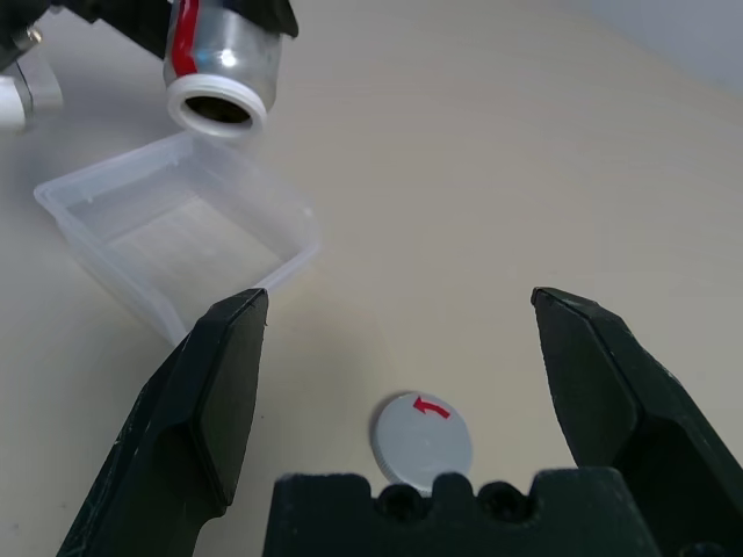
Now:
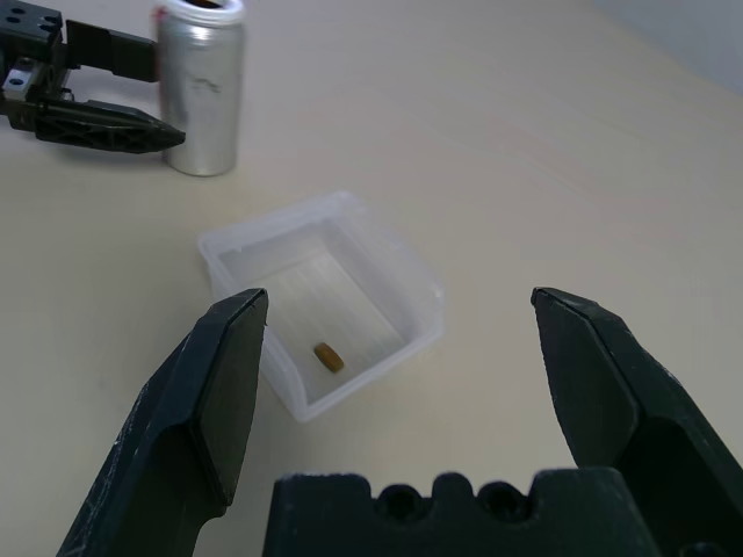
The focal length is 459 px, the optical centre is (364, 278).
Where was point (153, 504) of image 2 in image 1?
on the gripper
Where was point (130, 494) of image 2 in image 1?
on the gripper
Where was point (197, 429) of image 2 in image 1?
on the gripper
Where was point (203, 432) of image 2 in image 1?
on the gripper
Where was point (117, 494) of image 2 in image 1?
on the gripper
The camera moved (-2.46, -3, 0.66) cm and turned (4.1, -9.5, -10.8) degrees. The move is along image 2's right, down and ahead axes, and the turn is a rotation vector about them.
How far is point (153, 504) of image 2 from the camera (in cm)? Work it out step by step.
In image 1: it moves with the camera, so can't triangulate
Estimated depth ≈ 6.8 cm
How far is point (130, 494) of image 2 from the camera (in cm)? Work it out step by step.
In image 1: it moves with the camera, so can't triangulate
Estimated depth ≈ 6.3 cm
